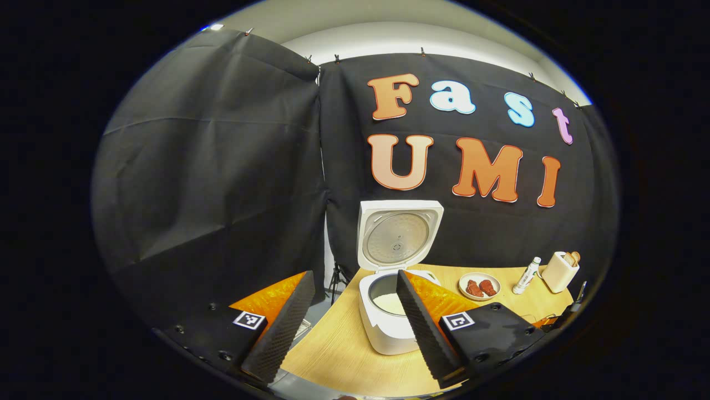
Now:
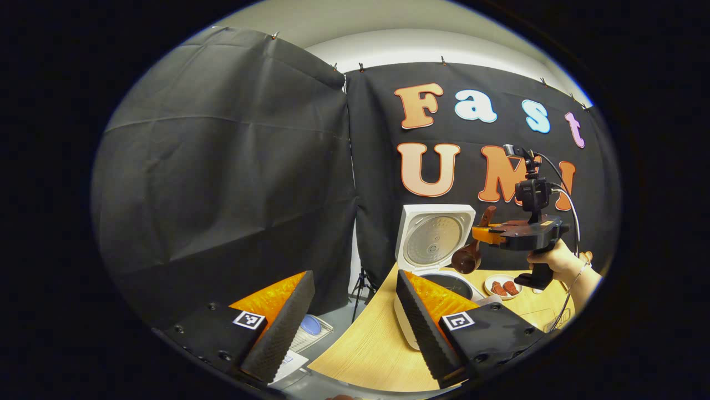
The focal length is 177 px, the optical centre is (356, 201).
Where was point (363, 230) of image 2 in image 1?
[335, 224]
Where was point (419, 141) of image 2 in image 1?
[391, 132]
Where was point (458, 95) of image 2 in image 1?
[435, 86]
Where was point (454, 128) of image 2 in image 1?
[427, 119]
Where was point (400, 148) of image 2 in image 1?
[371, 139]
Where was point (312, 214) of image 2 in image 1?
[277, 210]
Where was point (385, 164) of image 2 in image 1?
[355, 156]
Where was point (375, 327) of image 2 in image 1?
[340, 327]
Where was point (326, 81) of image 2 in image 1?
[298, 73]
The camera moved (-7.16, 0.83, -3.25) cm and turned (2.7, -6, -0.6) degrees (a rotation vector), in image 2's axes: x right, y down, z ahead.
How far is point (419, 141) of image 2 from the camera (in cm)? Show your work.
Match in image 1: (391, 132)
Lens distortion: too large to triangulate
Estimated depth ≈ 84.1 cm
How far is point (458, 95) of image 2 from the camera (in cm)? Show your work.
Match in image 1: (435, 86)
Lens distortion: too large to triangulate
Estimated depth ≈ 66.9 cm
